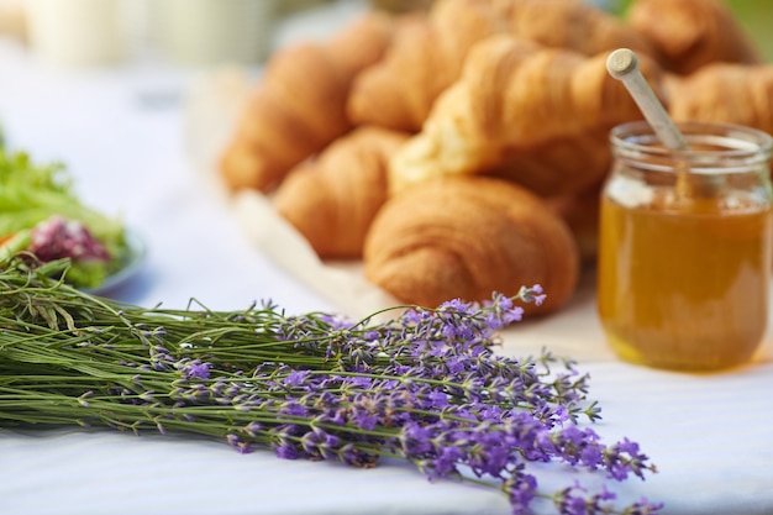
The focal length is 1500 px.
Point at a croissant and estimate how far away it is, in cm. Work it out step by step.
Location: (520, 115)
Edge pixels: (392, 159), (658, 75)
Size in pixels = √((658 − 392)² + (159 − 75)²) = 279 px
Real size ≈ 13.5 cm
Distance = focal length × real size / size in pixels = 1500 × 13.5 / 279 = 72.6 cm
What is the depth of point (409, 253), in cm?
71.2
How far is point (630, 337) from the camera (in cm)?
65.8
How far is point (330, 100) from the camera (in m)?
0.891
